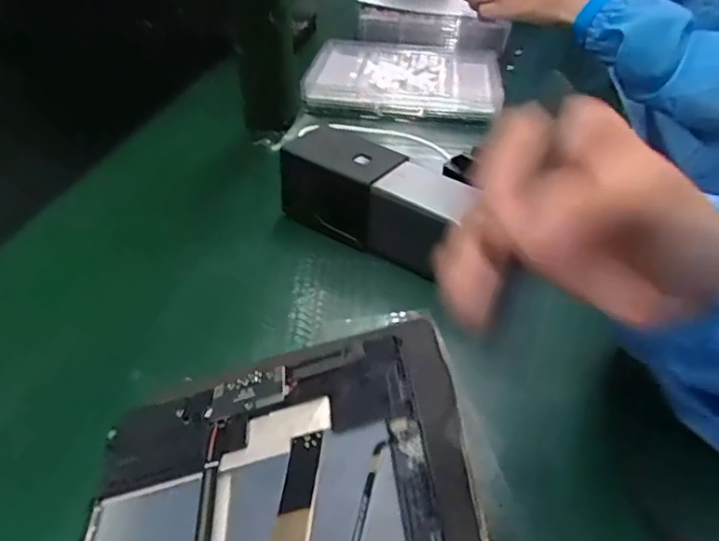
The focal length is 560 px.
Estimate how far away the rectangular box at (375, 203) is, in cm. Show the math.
Endpoints: (282, 145), (453, 222)
Actual size ≈ 13.9 cm
Size in pixels = √((453 − 282)² + (222 − 145)²) = 188 px
Depth = focal length × actual size / size in pixels = 560 × 13.9 / 188 = 41.4 cm
